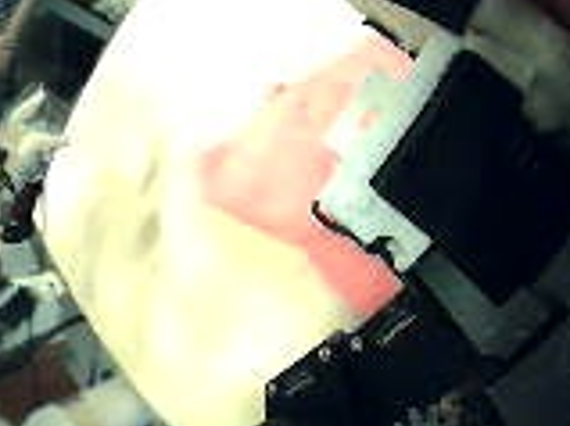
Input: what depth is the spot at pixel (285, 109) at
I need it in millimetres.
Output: 210 millimeters
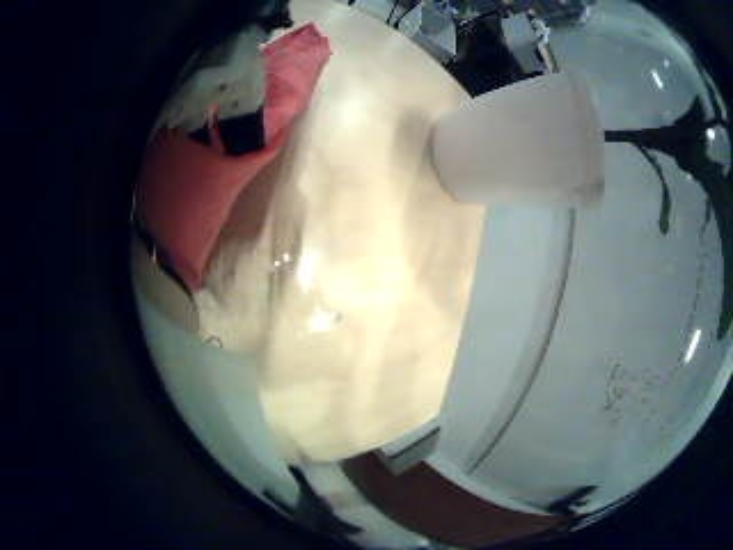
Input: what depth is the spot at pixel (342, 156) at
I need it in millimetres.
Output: 151 millimeters
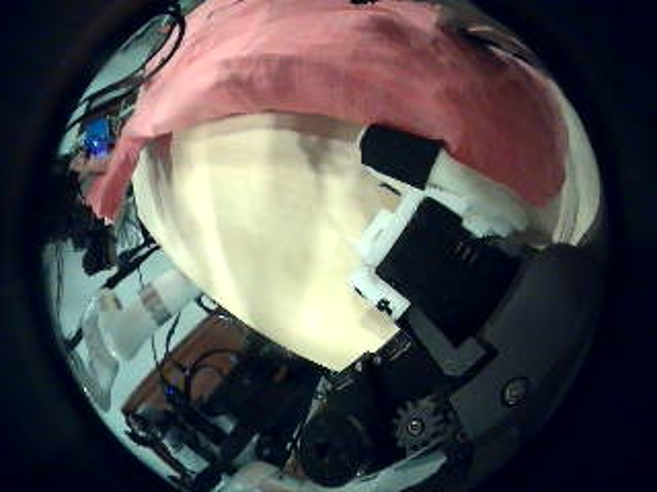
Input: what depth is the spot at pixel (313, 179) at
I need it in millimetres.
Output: 80 millimeters
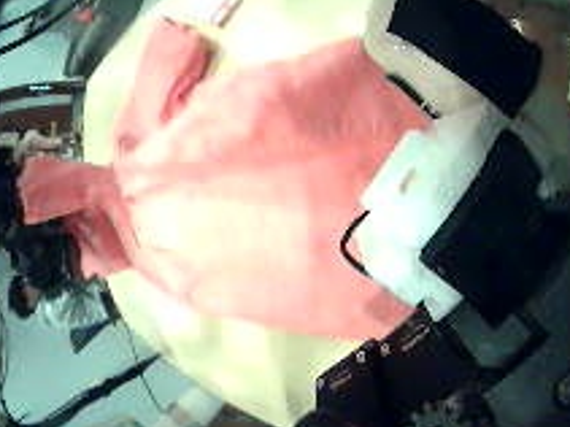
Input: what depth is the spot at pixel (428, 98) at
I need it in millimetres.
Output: 98 millimeters
